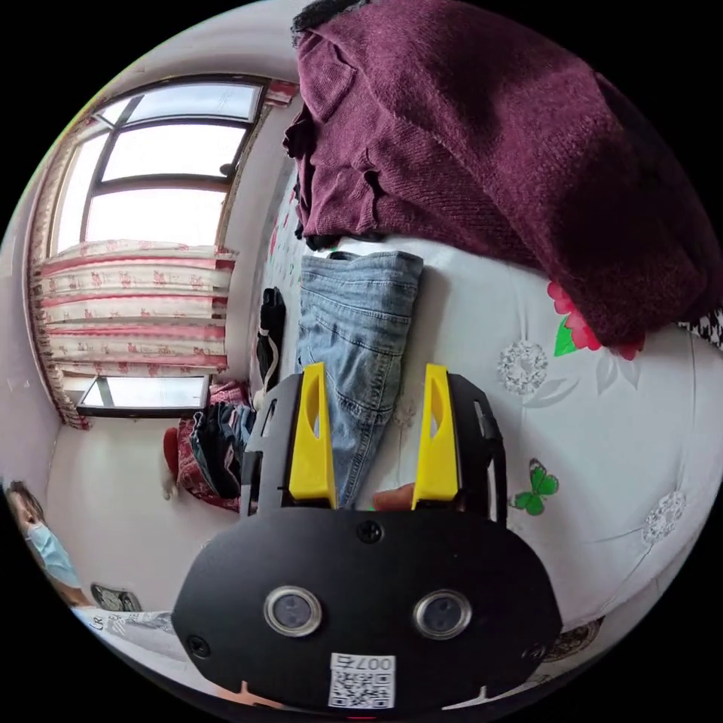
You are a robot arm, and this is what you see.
Prompt: From where the camera sits, does the spot at pixel (470,237) lie nearer than the spot at pixel (230,246)?
[A] Yes [B] No
Response: [A] Yes

Prompt: Where along the depth axis is the spot at pixel (230,224), counting from the camera?
[A] 1.46m [B] 2.51m
Response: [A] 1.46m

Prompt: With the spot at pixel (260,262) as zero, what's the depth of the spot at pixel (233,343)?
[A] 1.40m [B] 0.45m [C] 0.26m [D] 0.79m
Response: [B] 0.45m

Prompt: how far between the spot at pixel (230,224) and the spot at pixel (230,246)
[A] 0.11m [B] 0.21m [C] 0.81m [D] 0.41m
Response: [B] 0.21m

Prompt: Check whether the distance from the camera to the spot at pixel (215,519) exceeds 1m.
[A] Yes [B] No
Response: [A] Yes

Prompt: What's the z-distance of the spot at pixel (190,498) from the camera?
[A] 0.74m [B] 1.62m [C] 1.09m
Response: [B] 1.62m

